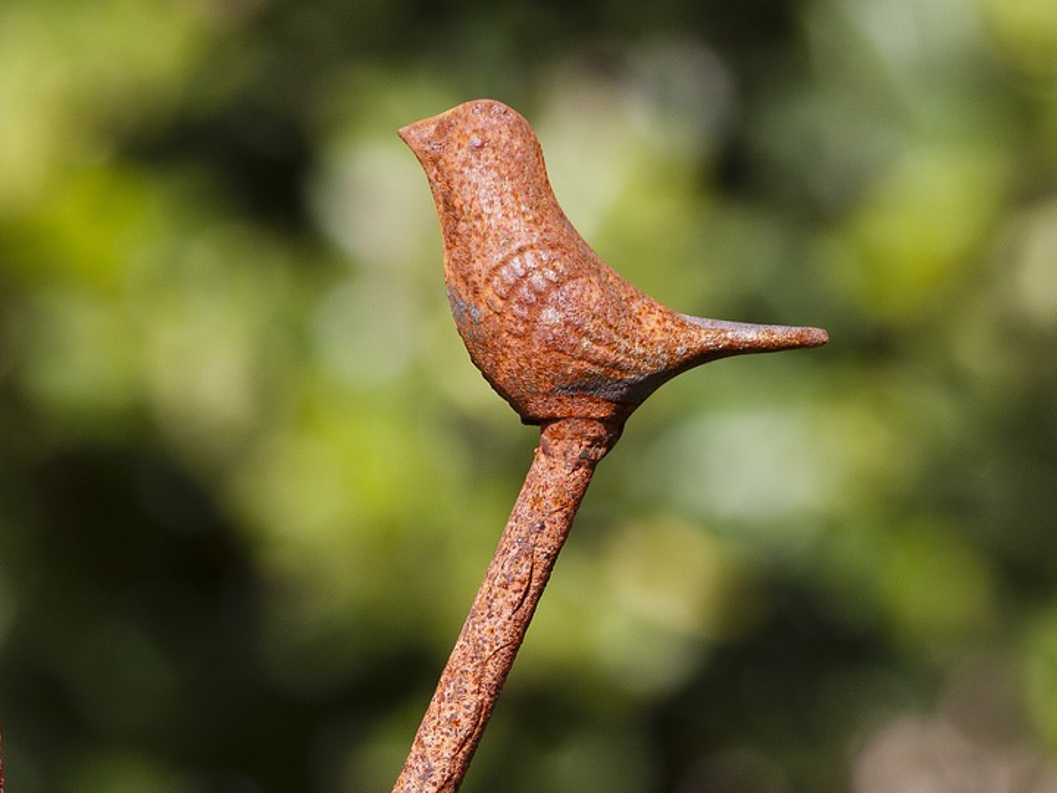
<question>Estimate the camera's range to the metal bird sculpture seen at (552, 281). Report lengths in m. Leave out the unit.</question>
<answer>0.331</answer>
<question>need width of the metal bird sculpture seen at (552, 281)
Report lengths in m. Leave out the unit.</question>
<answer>0.022</answer>
